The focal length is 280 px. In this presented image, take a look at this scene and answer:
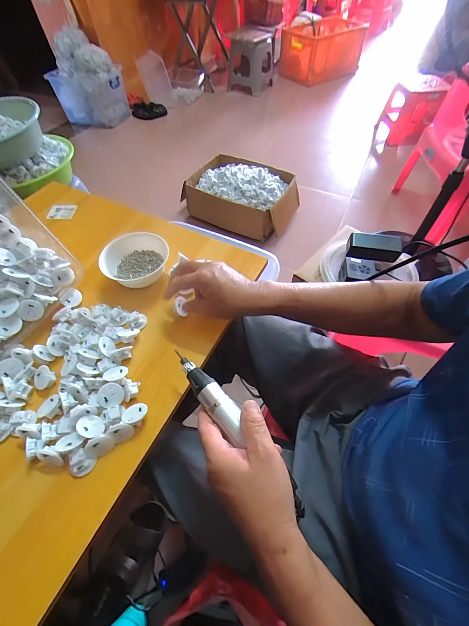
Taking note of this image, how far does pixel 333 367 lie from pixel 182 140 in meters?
1.904

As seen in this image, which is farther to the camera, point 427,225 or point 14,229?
point 427,225

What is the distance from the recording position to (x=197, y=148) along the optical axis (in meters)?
1.906

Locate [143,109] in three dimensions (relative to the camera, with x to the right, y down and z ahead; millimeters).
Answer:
(-535, -1198, 1627)

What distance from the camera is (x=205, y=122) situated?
175.5 cm

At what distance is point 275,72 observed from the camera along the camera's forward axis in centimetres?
167.0

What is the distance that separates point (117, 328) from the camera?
1.434ft

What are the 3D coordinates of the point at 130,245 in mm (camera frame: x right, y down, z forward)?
(-189, -122, 500)

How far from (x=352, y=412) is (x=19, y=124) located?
1138 mm

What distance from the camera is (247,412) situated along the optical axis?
29.6 centimetres

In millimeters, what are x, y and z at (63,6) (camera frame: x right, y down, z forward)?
(-848, -1516, 1370)

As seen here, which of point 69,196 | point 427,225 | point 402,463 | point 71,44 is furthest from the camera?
point 71,44

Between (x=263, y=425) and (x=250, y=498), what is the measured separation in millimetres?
64

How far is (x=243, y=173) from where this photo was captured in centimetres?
113.9

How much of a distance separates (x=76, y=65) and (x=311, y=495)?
2002 millimetres

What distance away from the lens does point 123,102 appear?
5.160 feet

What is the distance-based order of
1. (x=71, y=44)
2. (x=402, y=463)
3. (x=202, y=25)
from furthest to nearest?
(x=202, y=25)
(x=71, y=44)
(x=402, y=463)

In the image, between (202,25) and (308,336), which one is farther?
(202,25)

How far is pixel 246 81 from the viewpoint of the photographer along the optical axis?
5.549ft

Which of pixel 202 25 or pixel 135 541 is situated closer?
pixel 135 541

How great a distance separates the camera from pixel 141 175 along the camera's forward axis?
1955 millimetres

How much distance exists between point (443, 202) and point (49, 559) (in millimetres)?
1271

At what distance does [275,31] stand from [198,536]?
2.236 meters
